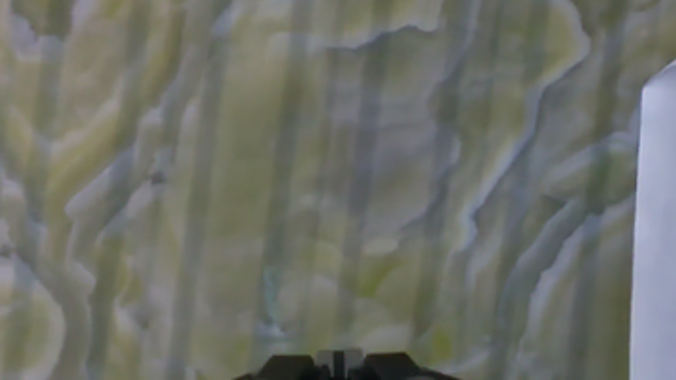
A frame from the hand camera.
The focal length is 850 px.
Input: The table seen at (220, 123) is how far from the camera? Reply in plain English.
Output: I'd say 42.4 cm.
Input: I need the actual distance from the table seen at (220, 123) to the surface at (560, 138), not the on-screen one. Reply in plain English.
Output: Somewhere around 17.2 cm.
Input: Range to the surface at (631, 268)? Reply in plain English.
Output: Looks like 43.3 cm.
